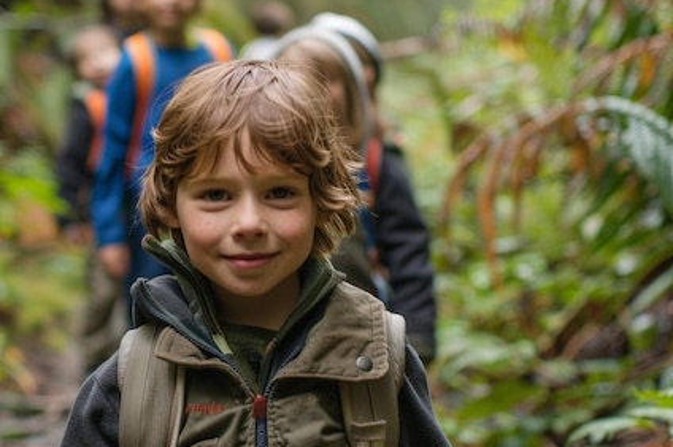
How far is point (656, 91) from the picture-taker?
11.9ft

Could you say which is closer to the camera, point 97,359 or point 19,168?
point 97,359

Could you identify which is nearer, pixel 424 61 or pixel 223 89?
pixel 223 89

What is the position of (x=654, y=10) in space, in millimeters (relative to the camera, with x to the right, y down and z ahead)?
(1278, -858, 3791)

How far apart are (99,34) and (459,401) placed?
2.97m

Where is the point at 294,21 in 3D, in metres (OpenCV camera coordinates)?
(-0.52, -2.48, 11.47)

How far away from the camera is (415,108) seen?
8.71 metres

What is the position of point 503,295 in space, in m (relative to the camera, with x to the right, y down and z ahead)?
(0.89, 0.38, 5.03)

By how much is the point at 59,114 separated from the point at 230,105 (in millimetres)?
6398

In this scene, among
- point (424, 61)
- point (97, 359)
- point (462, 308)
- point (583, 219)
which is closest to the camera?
point (583, 219)

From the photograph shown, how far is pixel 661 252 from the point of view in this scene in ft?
11.9

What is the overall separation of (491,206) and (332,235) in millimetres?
1707

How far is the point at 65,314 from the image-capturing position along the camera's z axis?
6479 millimetres

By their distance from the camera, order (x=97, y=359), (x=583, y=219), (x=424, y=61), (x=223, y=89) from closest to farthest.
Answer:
(x=223, y=89) → (x=583, y=219) → (x=97, y=359) → (x=424, y=61)

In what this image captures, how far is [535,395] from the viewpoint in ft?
12.9

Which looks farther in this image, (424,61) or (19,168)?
(424,61)

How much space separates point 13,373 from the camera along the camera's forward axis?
4874 mm

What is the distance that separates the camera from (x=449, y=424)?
135 inches

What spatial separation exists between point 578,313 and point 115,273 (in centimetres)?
209

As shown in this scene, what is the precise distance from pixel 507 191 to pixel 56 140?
3.84m

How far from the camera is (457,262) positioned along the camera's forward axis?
6.03 metres

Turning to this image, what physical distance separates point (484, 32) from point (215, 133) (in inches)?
135

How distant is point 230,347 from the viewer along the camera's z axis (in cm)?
170
